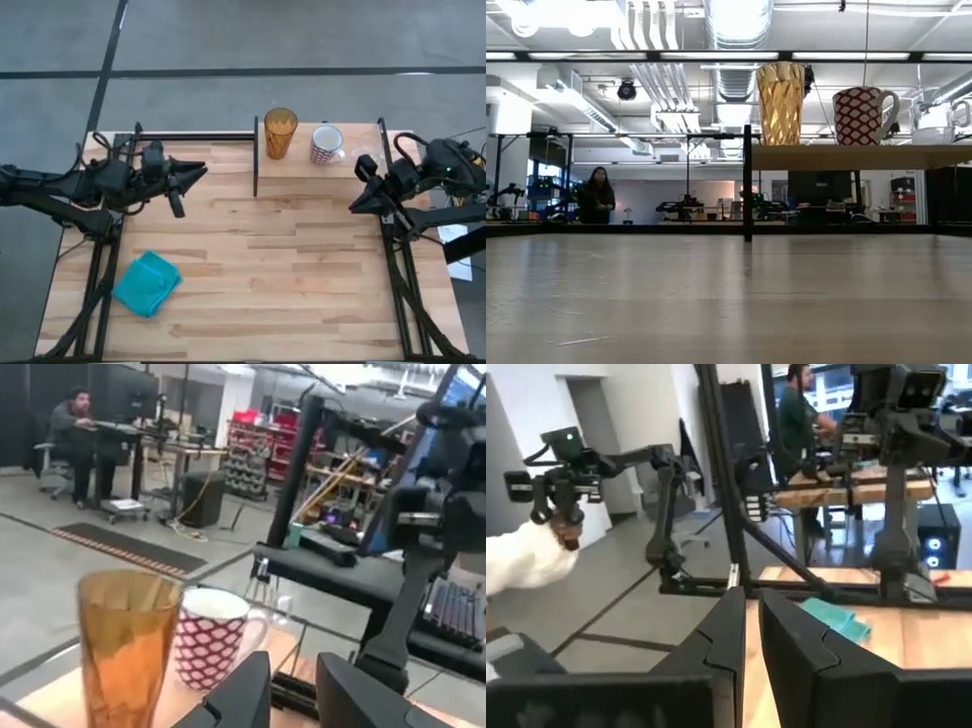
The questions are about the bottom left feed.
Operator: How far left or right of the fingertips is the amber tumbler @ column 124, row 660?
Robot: That's 12.1 cm to the left.
